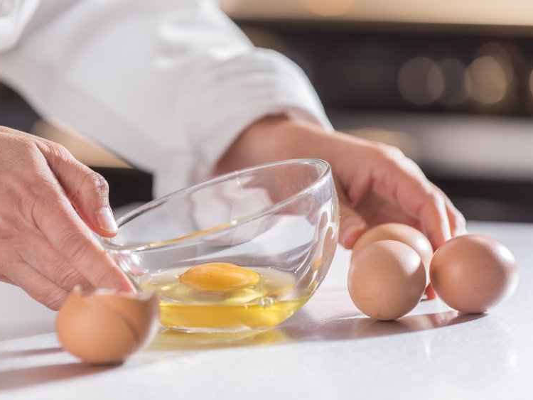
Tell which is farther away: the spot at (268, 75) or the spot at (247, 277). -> The spot at (268, 75), I'd say.
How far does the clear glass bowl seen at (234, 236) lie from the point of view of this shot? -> I'd estimate 61.7 centimetres.
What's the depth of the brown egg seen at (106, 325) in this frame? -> The depth is 57.7 centimetres.
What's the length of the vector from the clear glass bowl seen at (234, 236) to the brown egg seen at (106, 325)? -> The distance is about 8.3 centimetres.
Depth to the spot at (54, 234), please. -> About 63.2 centimetres from the camera.
